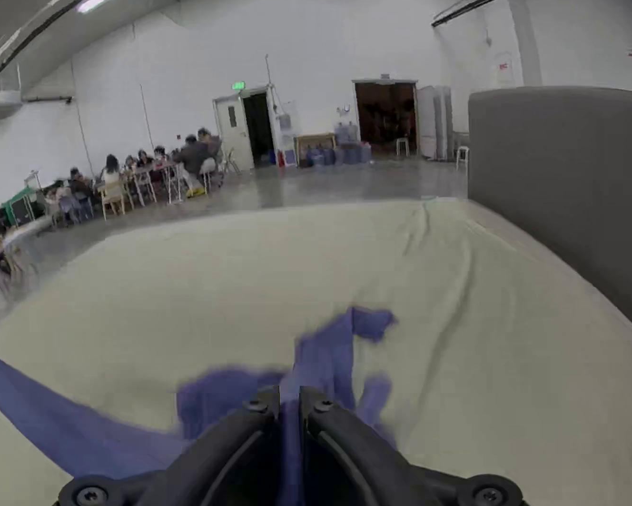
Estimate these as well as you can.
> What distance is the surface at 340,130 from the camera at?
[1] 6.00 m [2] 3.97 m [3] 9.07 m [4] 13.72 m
1
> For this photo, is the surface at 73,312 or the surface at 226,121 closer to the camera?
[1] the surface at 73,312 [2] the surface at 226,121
1
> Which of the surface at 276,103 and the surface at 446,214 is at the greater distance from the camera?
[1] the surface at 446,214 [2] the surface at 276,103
2
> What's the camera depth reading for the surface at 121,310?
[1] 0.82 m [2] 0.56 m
2
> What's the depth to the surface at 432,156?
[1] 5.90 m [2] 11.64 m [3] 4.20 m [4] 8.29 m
1
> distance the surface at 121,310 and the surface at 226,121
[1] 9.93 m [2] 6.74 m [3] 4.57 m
2
